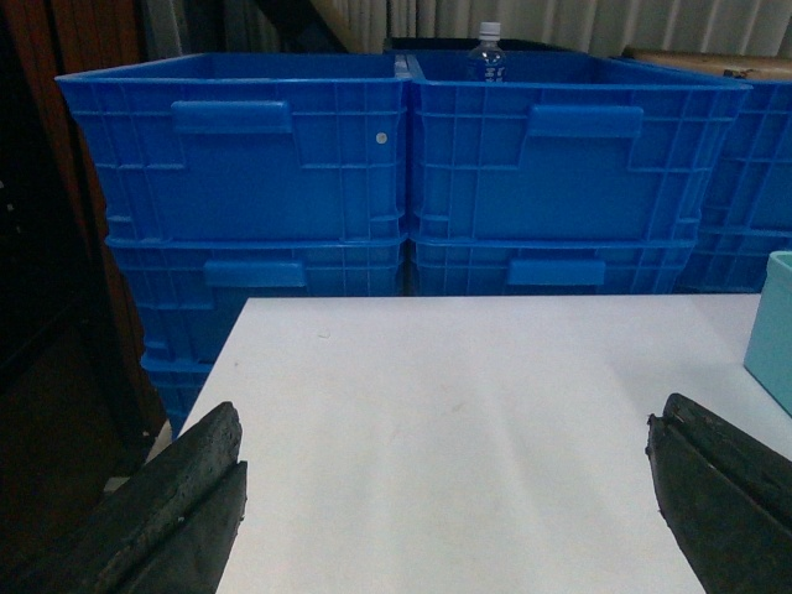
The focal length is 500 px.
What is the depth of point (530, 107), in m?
0.454
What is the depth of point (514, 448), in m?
0.353
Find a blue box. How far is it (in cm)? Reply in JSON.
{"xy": [215, 147], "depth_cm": 45.8}
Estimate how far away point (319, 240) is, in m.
0.514
